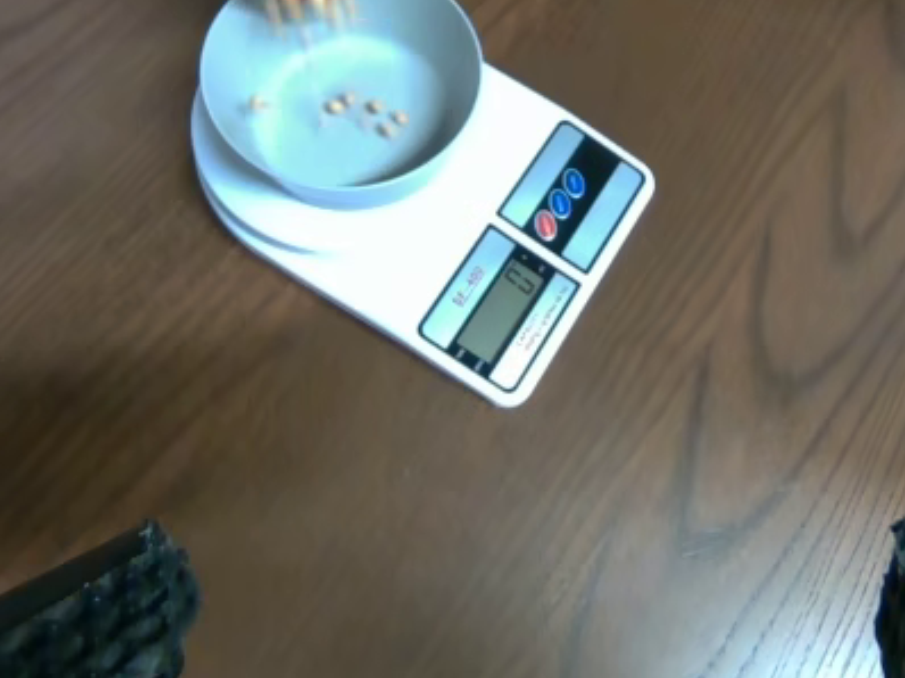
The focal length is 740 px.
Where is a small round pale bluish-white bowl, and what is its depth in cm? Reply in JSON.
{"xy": [392, 48], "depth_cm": 36.7}
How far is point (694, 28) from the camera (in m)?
0.451
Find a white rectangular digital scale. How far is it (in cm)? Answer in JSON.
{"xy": [469, 265], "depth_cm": 36.4}
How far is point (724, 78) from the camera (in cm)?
44.3
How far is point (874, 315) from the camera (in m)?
0.407
